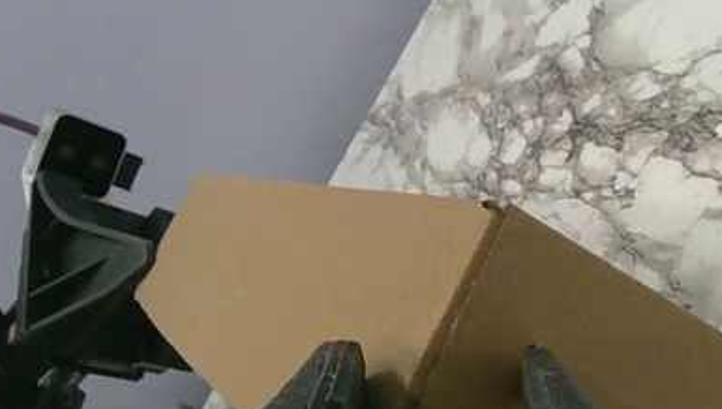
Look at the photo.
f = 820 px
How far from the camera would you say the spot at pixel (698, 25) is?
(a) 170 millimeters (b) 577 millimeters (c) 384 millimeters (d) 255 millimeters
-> c
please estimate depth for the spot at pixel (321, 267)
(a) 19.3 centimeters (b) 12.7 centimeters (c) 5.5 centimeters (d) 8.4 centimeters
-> a
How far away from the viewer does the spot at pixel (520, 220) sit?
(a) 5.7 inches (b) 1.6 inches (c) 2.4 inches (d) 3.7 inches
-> a
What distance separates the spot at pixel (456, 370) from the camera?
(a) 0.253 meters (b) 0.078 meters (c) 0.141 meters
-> c
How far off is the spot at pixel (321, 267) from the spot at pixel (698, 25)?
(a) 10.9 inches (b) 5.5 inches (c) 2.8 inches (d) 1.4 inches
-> a
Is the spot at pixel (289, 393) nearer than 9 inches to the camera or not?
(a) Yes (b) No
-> a
